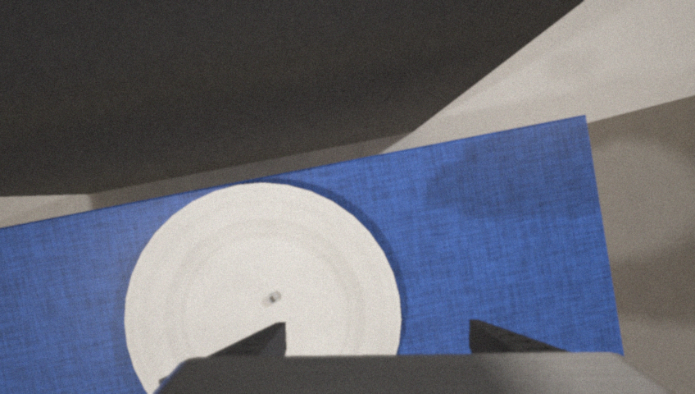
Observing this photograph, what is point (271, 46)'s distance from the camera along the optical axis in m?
0.257

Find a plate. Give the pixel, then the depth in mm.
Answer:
(249, 260), 290 mm

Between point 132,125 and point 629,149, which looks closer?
point 132,125

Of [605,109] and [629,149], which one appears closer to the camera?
[629,149]

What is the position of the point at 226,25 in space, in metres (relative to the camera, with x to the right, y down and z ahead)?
(-0.089, -0.126, 0.216)

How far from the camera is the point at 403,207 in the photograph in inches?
11.61

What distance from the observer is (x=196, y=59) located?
0.255 meters

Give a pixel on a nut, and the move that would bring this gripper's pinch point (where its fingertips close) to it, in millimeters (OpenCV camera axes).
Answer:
(273, 301), offset (-86, 45, 165)

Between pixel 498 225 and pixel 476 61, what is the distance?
23.9 centimetres

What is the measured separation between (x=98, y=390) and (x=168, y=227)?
18.7 cm

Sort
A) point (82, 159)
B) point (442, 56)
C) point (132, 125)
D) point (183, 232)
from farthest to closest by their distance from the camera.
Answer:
point (82, 159) > point (132, 125) > point (442, 56) > point (183, 232)

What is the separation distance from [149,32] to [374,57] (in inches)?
8.16

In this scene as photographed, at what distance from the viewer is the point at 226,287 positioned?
11.44 inches

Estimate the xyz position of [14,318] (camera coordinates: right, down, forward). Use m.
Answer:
(-0.332, 0.120, 0.292)

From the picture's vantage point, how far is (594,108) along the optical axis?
3.209 ft

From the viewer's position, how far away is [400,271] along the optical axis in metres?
0.297

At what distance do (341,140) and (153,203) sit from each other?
621mm

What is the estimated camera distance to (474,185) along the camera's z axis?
0.296 metres

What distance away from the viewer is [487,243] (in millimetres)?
298
